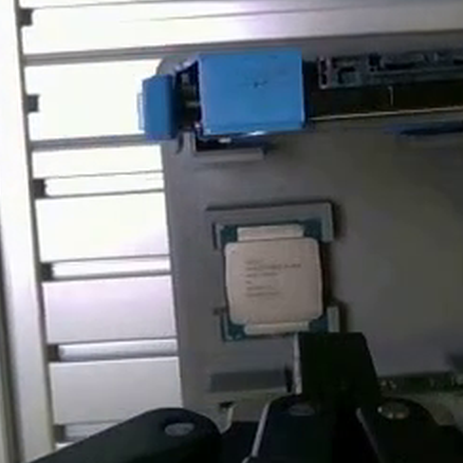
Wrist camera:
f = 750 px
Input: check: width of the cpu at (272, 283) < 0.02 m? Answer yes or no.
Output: No.
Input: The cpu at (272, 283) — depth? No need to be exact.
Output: Around 0.33 m.
